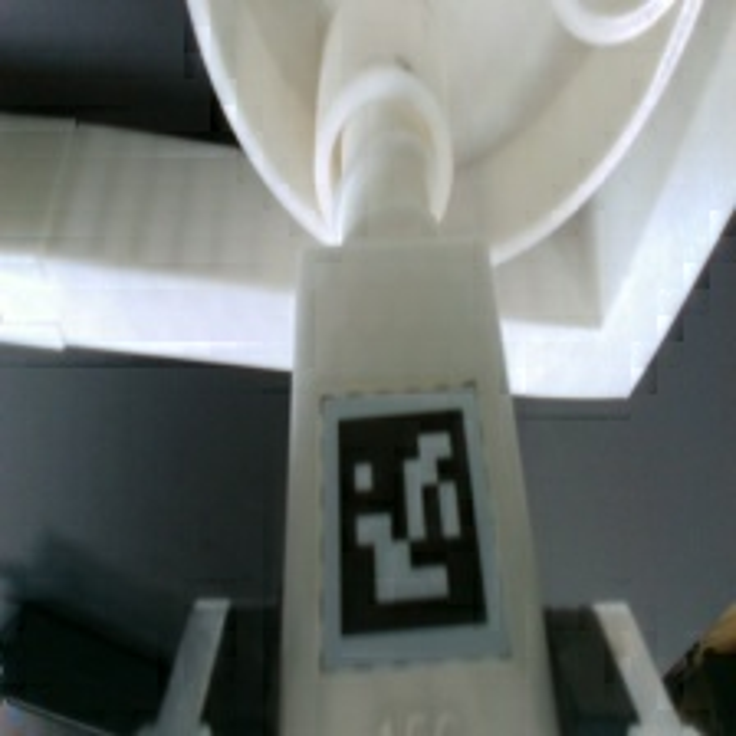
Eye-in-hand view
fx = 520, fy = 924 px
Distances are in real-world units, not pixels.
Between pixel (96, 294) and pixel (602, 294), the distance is 14.0 cm.
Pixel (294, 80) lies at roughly 12.9 cm from the camera.
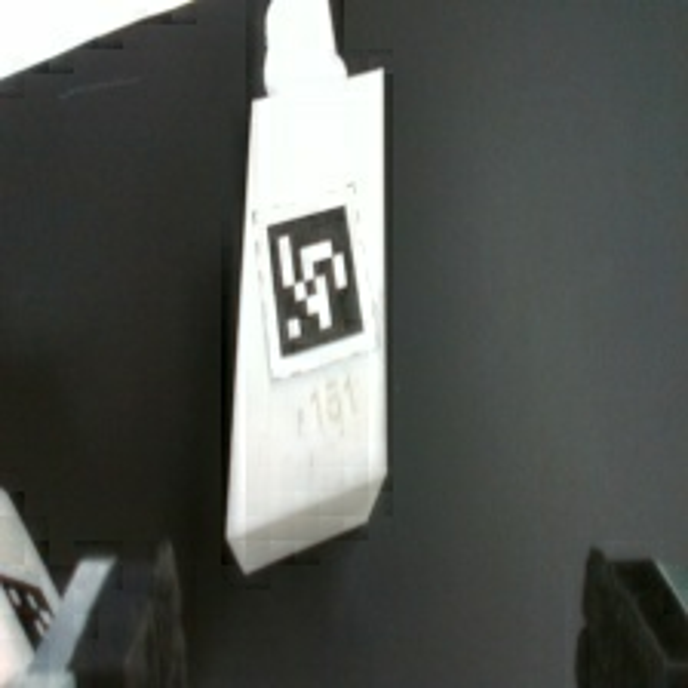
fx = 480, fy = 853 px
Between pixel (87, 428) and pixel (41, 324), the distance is 2.4 cm.
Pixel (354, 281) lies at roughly 11.5 cm from the camera.
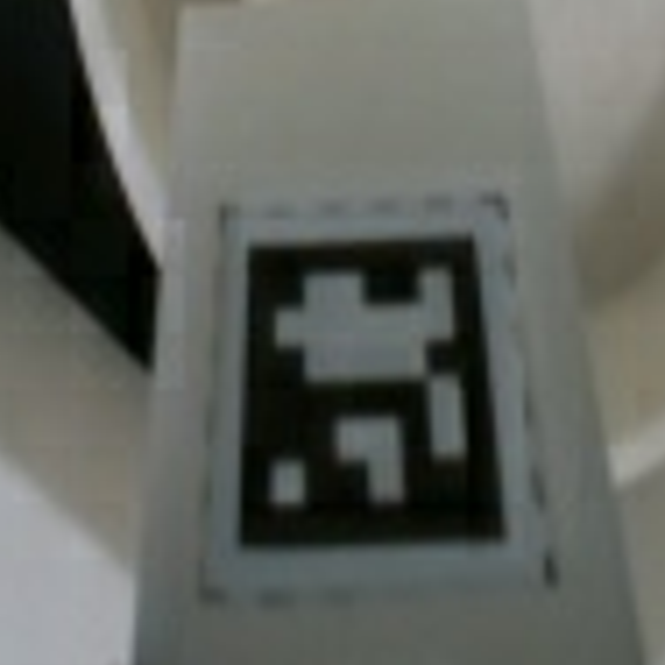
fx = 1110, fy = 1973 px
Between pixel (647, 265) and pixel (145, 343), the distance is 7.2 cm.
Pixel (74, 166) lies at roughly 15.6 cm from the camera.
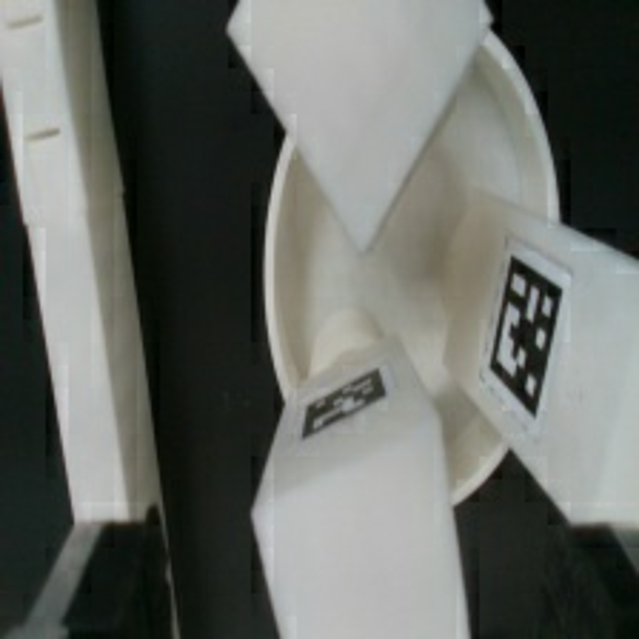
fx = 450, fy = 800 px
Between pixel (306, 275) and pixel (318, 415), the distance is 6.9 cm.
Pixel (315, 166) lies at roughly 8.6 cm from the camera.
